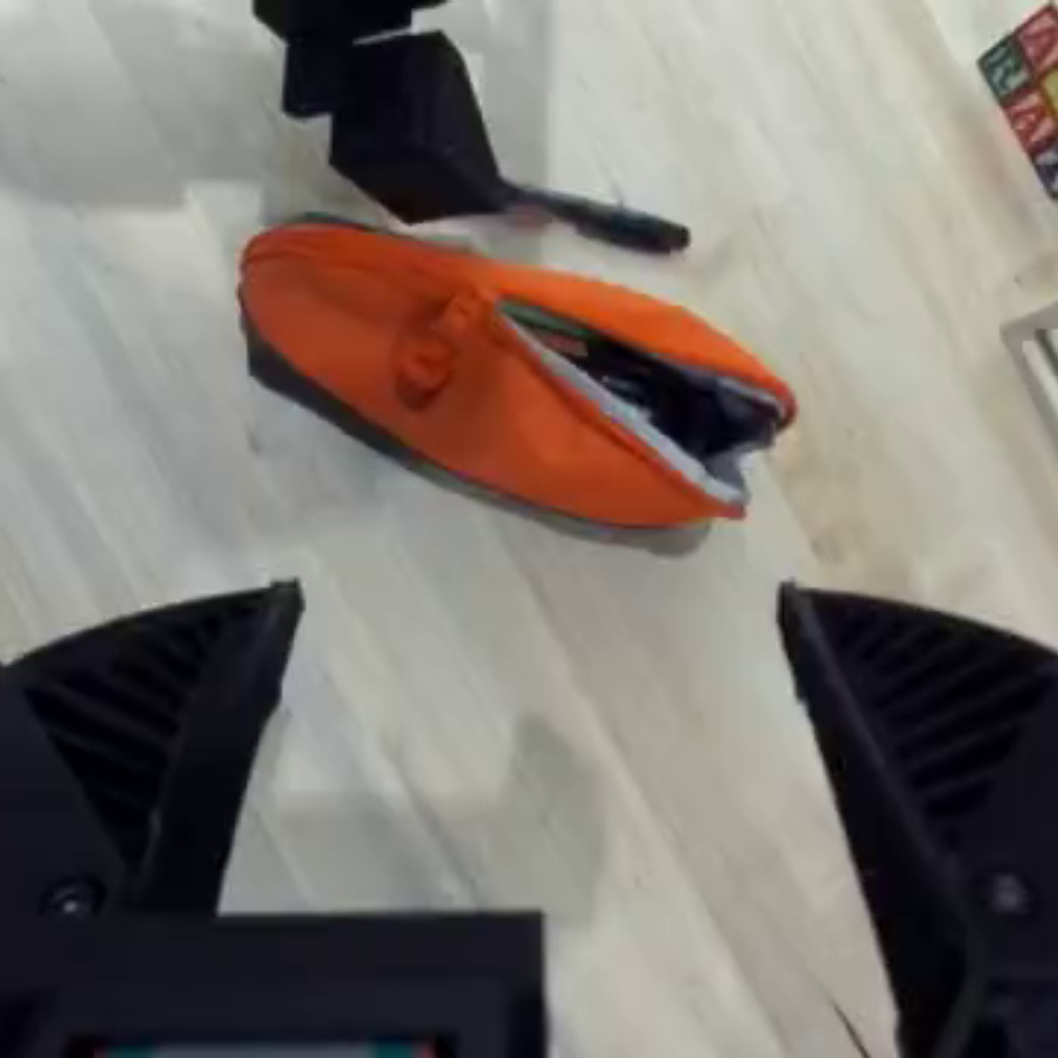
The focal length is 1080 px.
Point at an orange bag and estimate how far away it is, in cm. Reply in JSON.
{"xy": [521, 377], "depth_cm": 40.8}
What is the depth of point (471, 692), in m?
0.467
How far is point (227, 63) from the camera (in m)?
0.473
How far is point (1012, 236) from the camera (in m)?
0.591
